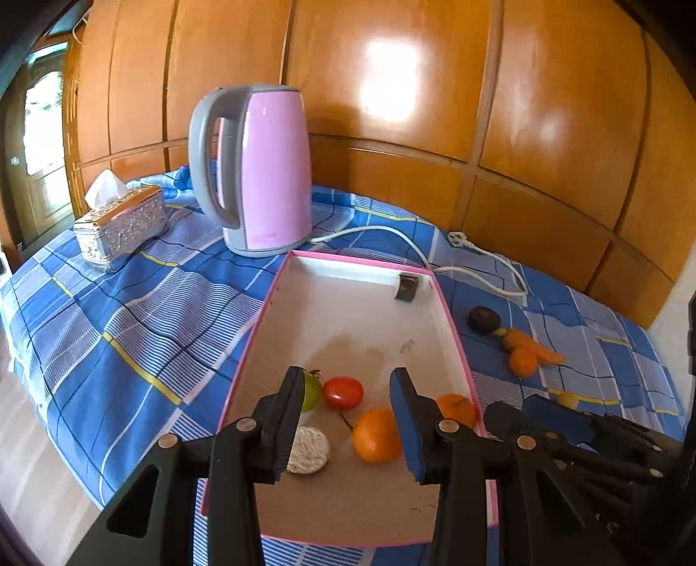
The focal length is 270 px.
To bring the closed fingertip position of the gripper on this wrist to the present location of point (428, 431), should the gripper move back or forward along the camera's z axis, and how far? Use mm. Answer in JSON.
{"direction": "back", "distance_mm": 55}

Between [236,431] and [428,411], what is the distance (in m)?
0.065

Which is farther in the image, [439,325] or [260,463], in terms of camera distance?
[439,325]

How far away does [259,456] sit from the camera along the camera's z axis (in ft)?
0.219

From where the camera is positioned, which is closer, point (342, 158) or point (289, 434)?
point (289, 434)

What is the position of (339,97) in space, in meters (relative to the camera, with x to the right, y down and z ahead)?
(-0.011, -0.387, 0.394)

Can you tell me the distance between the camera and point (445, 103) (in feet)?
1.154

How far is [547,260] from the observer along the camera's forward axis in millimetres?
454

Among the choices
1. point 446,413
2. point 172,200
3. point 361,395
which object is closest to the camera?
point 446,413

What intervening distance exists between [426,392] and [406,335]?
7.1 centimetres

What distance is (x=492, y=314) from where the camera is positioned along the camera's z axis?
30.4cm

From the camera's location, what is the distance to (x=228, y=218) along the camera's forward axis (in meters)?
0.310

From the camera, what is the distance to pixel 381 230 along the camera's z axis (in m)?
0.467

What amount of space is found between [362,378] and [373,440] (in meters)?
0.078

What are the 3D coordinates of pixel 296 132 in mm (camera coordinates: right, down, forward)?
(-64, -223, 293)

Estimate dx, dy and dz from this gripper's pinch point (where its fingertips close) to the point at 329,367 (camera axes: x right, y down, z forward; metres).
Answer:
(-0.014, 0.023, 0.106)

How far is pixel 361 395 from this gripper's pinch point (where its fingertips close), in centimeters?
7.9

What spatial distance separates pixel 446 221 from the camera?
1.605 ft

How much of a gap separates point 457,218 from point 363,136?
242 millimetres

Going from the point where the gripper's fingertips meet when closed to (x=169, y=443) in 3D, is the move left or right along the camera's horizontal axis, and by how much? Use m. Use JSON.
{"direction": "left", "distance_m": 0.055}

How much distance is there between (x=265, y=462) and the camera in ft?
0.212

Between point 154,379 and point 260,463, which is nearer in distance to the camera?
point 260,463

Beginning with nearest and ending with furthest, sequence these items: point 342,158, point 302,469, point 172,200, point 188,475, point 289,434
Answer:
point 188,475 → point 289,434 → point 302,469 → point 342,158 → point 172,200

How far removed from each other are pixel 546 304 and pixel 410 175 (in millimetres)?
343

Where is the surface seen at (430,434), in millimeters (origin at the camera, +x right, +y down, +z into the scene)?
(27, 42, 75)

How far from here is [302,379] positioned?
0.363 feet

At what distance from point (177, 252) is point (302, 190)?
0.747 ft
